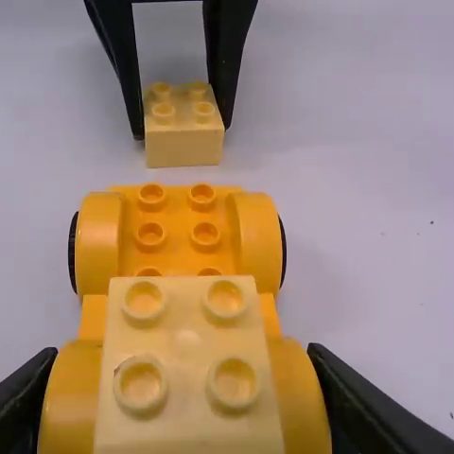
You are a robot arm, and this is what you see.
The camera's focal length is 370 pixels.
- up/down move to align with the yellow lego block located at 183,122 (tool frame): up by 0.047 m
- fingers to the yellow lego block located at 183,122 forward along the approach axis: 0.085 m
